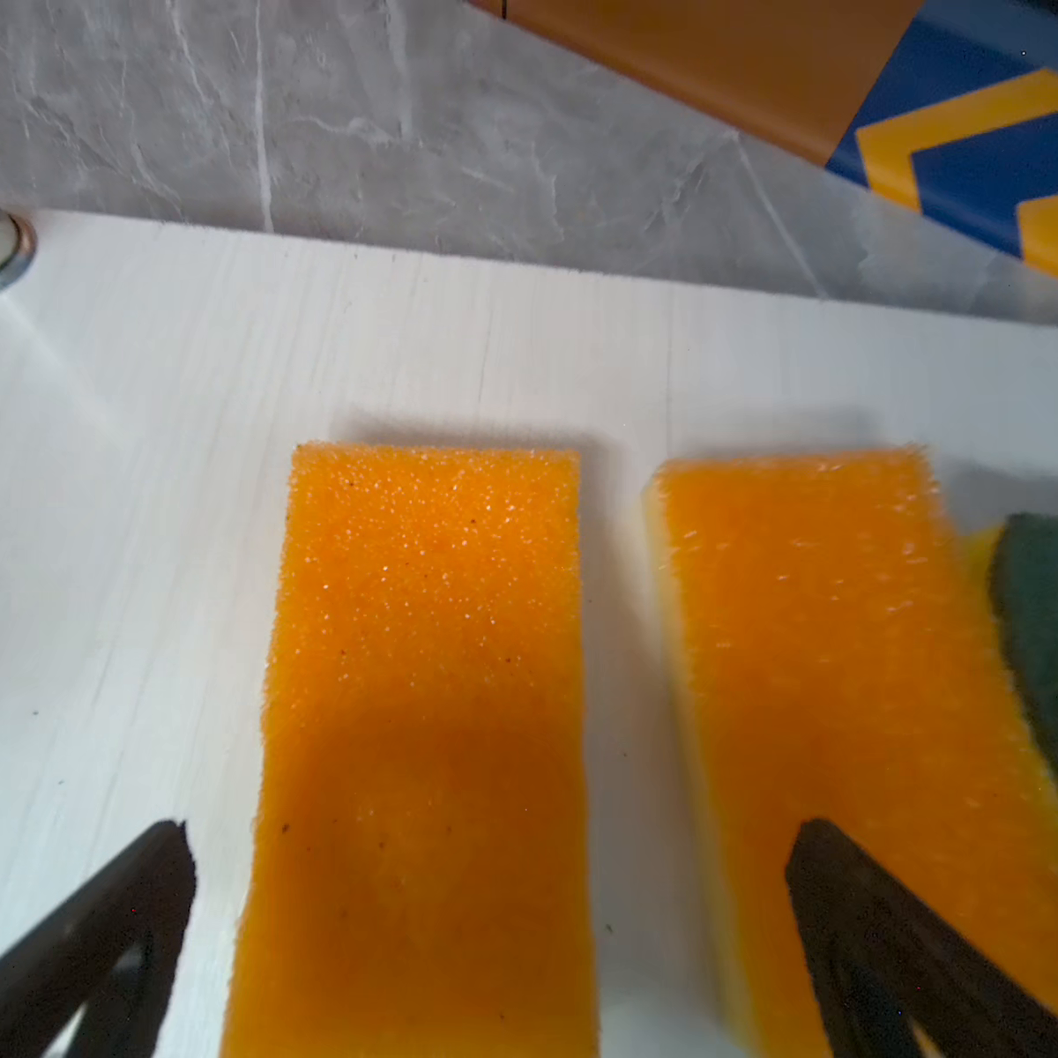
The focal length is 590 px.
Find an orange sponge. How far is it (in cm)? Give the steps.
Position in the image: (415, 942)
Edge pixels: (264, 751), (582, 751)
Size in pixels = 582 - 264 = 318 px
True size ≈ 6.6 cm
Distance = focal length × true size / size in pixels = 590 × 6.6 / 318 = 12.2 cm
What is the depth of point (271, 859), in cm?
11.6
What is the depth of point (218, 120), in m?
0.294
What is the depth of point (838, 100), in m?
0.300
